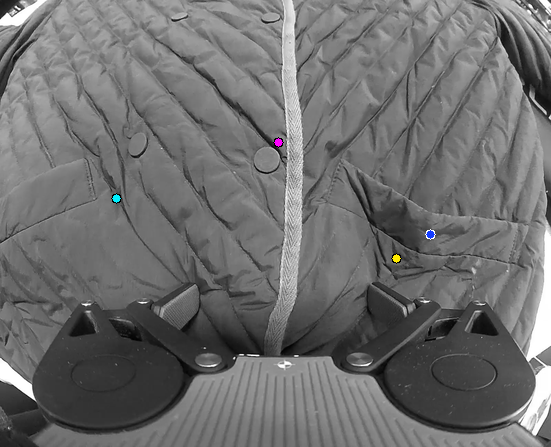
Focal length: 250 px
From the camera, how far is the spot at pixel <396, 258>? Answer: That's 28.8 cm.
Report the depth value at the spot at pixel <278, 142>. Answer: Somewhere near 27.5 cm.
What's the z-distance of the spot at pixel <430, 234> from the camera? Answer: 25.5 cm.
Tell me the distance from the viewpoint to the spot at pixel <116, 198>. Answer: It's roughly 25.6 cm from the lens.
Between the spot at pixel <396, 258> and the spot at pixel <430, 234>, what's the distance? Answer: approx 5.4 cm
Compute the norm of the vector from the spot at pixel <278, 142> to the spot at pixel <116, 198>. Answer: 19.9 cm
